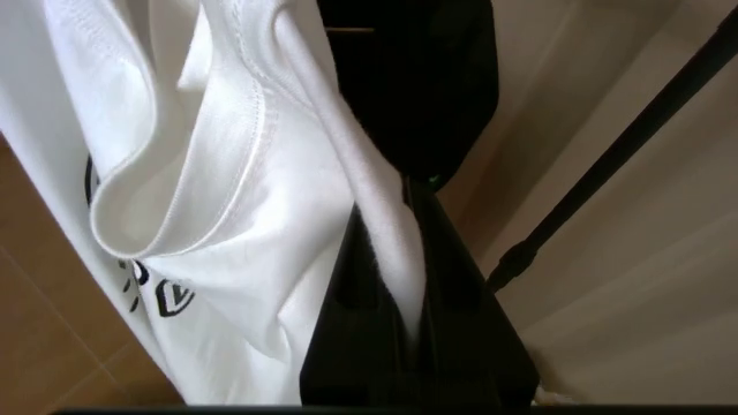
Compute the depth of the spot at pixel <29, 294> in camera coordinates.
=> About 43.4 inches.
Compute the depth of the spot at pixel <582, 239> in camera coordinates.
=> About 28.8 inches.
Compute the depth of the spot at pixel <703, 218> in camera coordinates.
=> About 21.8 inches.
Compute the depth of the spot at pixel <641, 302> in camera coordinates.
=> About 28.5 inches.
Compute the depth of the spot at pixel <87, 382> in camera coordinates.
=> About 39.3 inches.
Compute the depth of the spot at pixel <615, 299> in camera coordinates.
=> About 30.2 inches.
